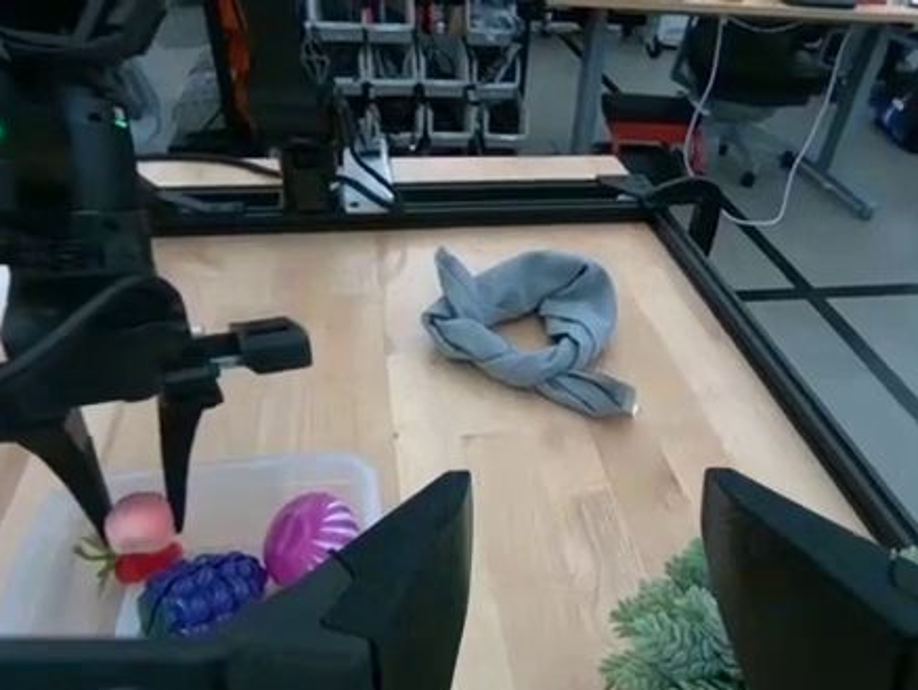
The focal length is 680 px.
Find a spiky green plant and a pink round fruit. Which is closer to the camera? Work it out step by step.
Spiky green plant: pixel (673, 674), depth ≈ 24.4 cm
Pink round fruit: pixel (315, 527), depth ≈ 35.6 cm
Compare the depths: 24.4 < 35.6
Closer to the camera: spiky green plant
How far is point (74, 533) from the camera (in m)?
0.392
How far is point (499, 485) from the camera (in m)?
0.452
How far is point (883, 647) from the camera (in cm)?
6.0
